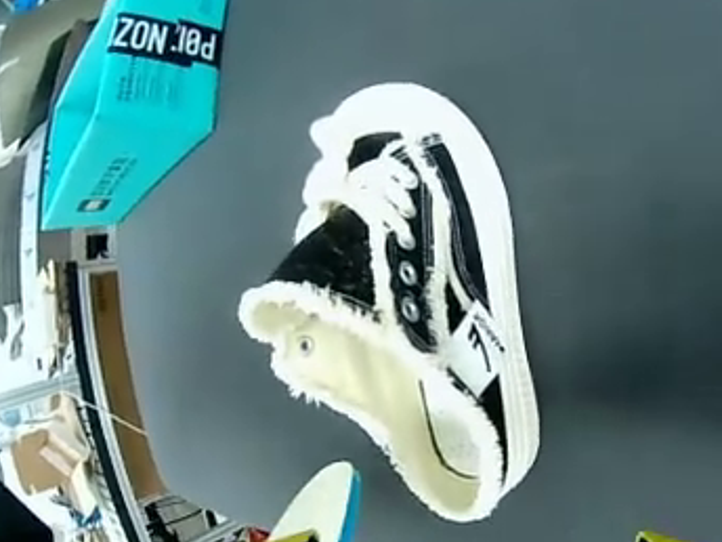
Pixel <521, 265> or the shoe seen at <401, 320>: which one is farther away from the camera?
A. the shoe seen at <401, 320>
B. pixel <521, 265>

B. pixel <521, 265>

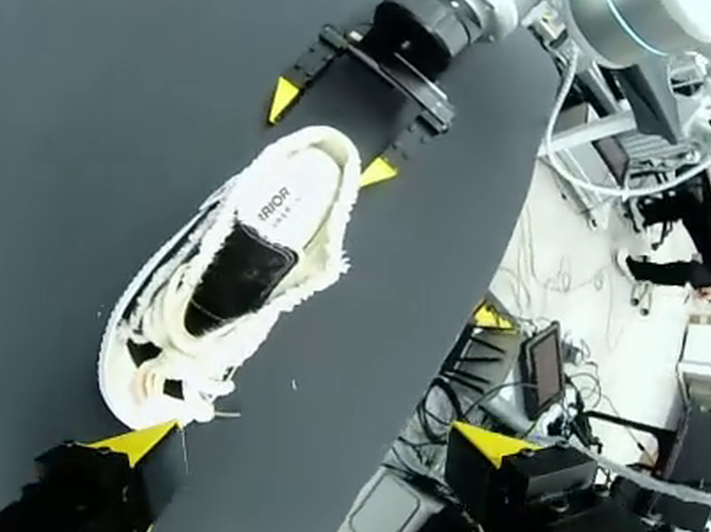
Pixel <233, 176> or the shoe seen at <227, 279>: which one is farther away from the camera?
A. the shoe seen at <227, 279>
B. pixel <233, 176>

B. pixel <233, 176>

